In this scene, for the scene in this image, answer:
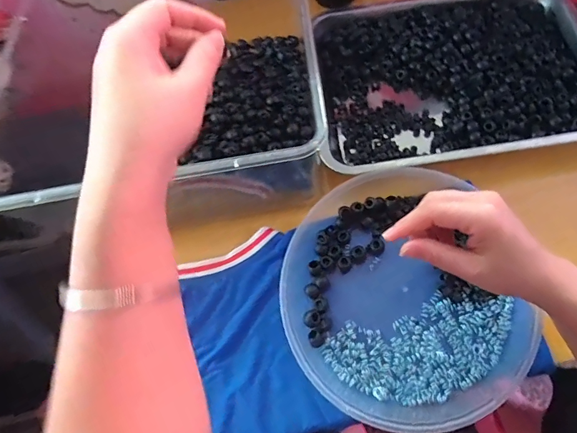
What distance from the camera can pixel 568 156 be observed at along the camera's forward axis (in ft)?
1.563

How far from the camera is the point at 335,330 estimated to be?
38.7 cm

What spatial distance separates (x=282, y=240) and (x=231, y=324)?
94 millimetres

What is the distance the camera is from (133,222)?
0.725 ft

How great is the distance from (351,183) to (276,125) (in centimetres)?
10.9

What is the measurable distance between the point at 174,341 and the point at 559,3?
617 mm

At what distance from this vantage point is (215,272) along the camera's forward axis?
16.98 inches

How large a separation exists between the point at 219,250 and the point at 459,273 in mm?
286

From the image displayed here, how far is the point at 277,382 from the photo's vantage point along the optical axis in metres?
0.385

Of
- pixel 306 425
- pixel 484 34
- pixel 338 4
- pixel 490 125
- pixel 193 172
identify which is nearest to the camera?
pixel 193 172

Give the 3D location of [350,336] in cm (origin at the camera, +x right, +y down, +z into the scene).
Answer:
(6.1, 11.0, 37.8)

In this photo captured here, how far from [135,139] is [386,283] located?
0.886ft

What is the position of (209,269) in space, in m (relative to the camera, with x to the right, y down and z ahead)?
(-0.077, 0.052, 0.436)

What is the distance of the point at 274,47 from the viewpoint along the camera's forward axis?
1.739 feet

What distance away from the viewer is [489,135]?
410 millimetres

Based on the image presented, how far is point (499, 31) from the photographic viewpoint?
0.471m

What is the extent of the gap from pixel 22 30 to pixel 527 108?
68.1 cm

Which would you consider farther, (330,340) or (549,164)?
(549,164)

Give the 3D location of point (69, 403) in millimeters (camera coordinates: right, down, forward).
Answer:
(-101, 87, 220)

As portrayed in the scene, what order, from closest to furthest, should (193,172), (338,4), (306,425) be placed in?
1. (193,172)
2. (306,425)
3. (338,4)

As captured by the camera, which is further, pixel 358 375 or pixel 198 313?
pixel 198 313

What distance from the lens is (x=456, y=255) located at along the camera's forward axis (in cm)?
27.9

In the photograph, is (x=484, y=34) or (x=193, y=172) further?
(x=484, y=34)
